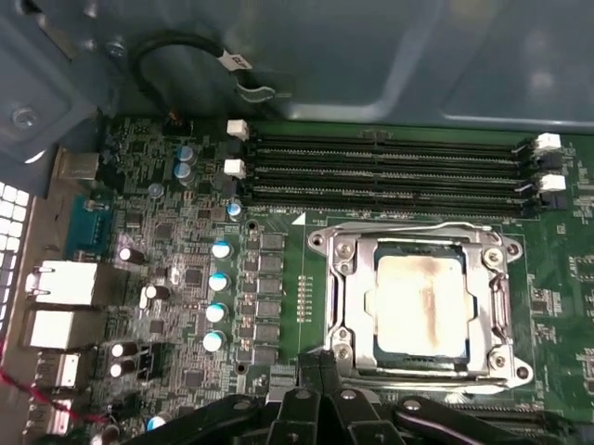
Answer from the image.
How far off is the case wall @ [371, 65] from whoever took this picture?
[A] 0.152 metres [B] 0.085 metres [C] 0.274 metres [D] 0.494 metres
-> [A]
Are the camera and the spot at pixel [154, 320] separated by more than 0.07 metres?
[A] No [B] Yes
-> [B]
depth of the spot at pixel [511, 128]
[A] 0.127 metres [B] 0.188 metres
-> [B]
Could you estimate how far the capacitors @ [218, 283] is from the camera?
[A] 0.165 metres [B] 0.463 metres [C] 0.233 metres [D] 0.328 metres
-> [A]
